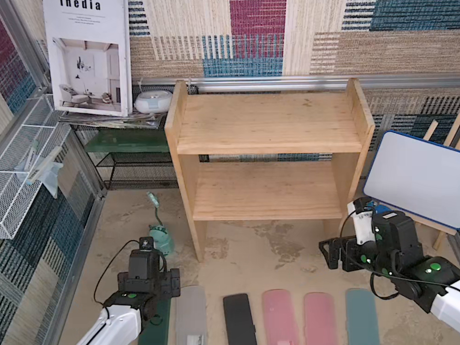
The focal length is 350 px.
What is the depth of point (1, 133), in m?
0.798
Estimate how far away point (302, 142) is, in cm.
70.9
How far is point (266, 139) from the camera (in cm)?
71.6
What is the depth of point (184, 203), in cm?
82.1
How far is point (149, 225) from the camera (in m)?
0.993
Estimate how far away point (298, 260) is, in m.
1.038
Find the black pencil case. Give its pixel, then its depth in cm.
(241, 330), 88.5 cm
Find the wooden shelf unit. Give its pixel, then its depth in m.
(235, 156), 1.185 m
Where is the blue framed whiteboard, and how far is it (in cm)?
(403, 163), 96.9 cm
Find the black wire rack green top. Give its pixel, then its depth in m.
(126, 159), 1.171 m
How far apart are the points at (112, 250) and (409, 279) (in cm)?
84.8
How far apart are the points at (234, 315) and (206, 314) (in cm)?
8.0
